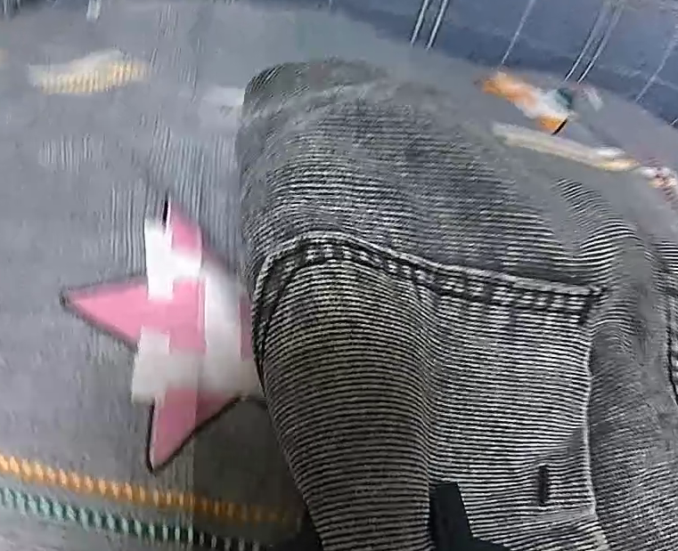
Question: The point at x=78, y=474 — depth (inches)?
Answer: 5.4in

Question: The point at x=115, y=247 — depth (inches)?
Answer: 7.3in

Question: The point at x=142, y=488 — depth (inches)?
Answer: 5.5in

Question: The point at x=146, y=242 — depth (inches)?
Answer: 7.4in

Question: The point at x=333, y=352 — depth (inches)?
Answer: 4.4in

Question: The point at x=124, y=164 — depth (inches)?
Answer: 8.2in

